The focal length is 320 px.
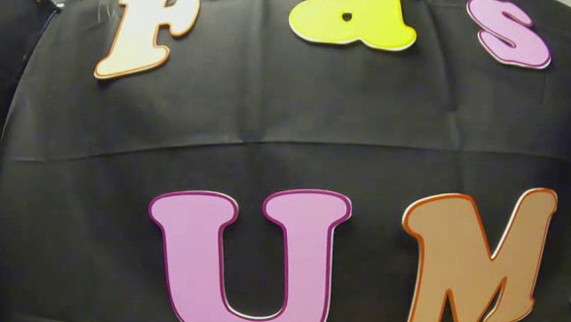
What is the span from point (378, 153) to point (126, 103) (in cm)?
44.8

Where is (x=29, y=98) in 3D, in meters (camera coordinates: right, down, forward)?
(-0.587, -0.209, 0.543)

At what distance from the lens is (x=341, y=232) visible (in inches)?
17.38

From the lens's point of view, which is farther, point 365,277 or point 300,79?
point 300,79

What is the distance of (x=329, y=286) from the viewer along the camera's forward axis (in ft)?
1.403

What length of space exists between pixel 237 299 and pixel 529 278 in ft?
1.735

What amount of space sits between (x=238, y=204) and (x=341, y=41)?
0.367m

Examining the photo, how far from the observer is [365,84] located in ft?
1.619

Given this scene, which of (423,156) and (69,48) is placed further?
(69,48)

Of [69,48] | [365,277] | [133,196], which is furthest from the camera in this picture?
[69,48]

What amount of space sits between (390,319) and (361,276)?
0.322ft

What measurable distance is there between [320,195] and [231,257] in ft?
0.568

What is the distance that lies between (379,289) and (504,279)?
0.235 m

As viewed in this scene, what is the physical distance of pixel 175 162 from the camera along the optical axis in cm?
48.8

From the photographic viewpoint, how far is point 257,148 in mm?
479

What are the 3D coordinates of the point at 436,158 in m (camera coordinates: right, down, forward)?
(0.237, -0.015, 0.453)

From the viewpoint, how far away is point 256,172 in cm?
47.2

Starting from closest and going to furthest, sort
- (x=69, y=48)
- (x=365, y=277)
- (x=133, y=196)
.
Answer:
(x=365, y=277) → (x=133, y=196) → (x=69, y=48)

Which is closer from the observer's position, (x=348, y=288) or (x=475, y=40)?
(x=348, y=288)

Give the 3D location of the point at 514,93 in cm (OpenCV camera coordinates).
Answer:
(42.4, -17.0, 46.1)

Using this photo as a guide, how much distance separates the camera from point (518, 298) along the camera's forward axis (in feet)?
1.300

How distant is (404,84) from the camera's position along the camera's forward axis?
0.489 m

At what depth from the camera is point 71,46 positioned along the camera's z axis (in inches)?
22.72
